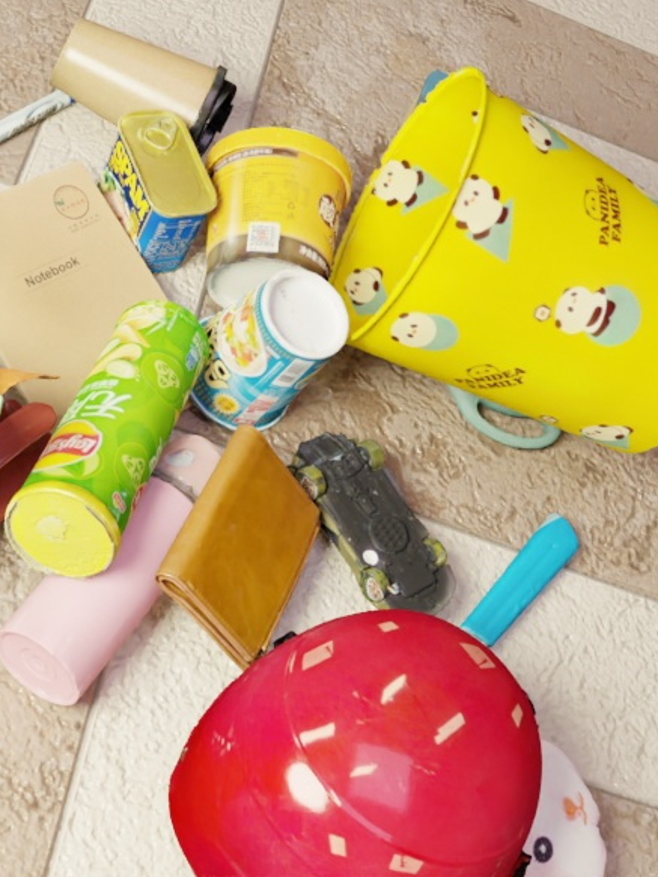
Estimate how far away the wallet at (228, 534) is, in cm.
92.1
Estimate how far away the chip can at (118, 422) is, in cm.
90.8
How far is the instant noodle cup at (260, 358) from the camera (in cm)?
100.4
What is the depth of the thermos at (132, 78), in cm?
112.3
